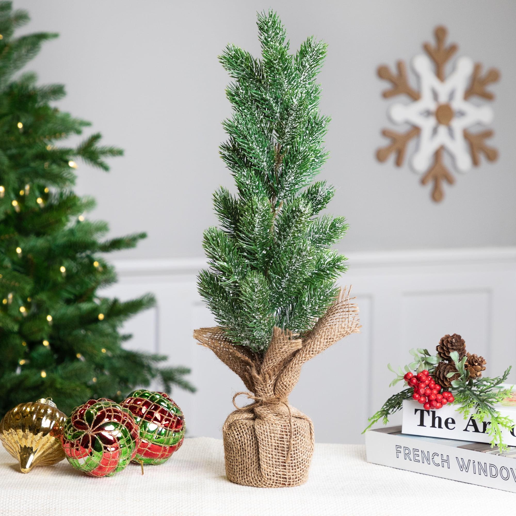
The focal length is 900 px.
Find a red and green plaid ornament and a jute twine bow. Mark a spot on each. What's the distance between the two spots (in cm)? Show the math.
Red and green plaid ornament: at (100, 438), depth ≈ 90.3 cm
Jute twine bow: at (267, 402), depth ≈ 93.7 cm
Gap in the image plane ≈ 17.0 cm
Depth gap = 93.7 - 90.3 = 3.4 cm
Total distance = √(gap in the image plane² + depth gap²) = √(17.0² + 3.4²) = 17.3 cm
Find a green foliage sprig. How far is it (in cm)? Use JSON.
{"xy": [482, 400], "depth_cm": 95.2}
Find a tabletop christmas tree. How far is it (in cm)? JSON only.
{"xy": [273, 253], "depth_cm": 92.1}
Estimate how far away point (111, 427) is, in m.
0.907
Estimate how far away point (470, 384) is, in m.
0.977
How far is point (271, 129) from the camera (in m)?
0.932
